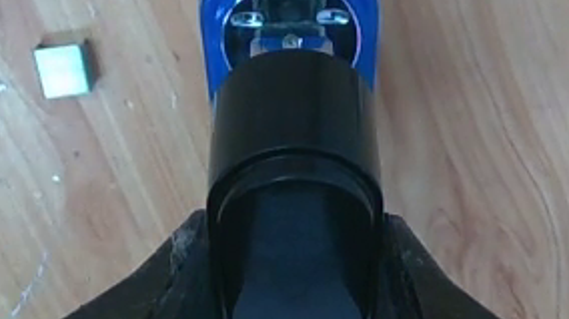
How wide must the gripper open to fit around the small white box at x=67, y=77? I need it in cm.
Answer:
approx. 1.4 centimetres
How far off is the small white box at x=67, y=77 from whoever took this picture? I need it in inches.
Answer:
approx. 8.0 inches
